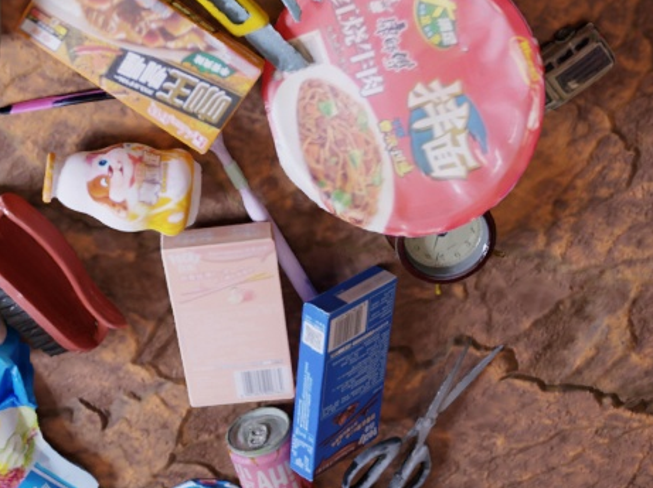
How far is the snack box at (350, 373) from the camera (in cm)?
101.0
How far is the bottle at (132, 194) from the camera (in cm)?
91.8
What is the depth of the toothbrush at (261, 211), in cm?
96.9
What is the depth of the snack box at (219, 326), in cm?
99.1
